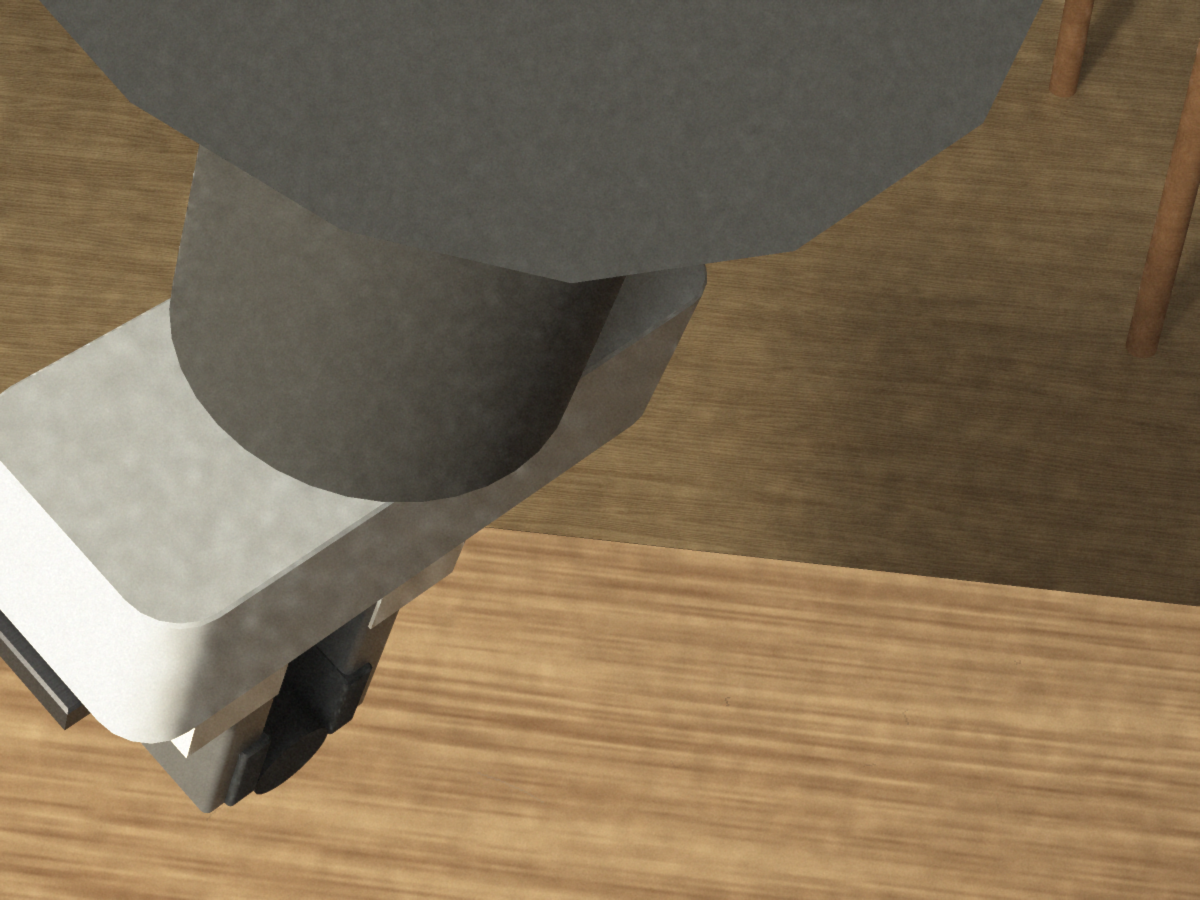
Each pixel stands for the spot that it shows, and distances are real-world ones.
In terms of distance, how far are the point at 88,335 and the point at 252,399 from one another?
179.2 cm

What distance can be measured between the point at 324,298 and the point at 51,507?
0.171ft

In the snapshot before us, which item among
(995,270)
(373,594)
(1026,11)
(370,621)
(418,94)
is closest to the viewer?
(1026,11)

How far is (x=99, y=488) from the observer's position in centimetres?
30.9

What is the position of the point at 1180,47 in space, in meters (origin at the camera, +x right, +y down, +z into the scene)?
(0.603, -0.418, 2.360)

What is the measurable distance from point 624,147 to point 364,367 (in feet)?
0.30

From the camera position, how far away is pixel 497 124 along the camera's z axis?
0.688 ft

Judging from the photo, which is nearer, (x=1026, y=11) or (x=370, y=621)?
(x=1026, y=11)

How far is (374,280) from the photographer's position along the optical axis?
278mm

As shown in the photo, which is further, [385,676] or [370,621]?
[385,676]

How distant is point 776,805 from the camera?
0.78 meters

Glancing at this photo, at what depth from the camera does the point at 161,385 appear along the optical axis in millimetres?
322

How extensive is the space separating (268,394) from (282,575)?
0.03m

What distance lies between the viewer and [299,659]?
1.399ft

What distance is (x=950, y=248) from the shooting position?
213.9cm

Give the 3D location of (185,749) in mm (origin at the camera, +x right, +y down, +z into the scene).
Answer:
(-69, 50, 380)

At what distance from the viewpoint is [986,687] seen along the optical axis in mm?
816

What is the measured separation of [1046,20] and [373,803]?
5.893ft

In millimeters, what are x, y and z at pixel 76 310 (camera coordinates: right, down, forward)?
(-477, -127, 2070)

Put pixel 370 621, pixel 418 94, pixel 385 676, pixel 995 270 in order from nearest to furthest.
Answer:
pixel 418 94 < pixel 370 621 < pixel 385 676 < pixel 995 270

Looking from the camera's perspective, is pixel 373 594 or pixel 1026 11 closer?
pixel 1026 11

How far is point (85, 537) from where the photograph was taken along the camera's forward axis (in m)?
0.30

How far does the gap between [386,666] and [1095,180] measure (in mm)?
1536
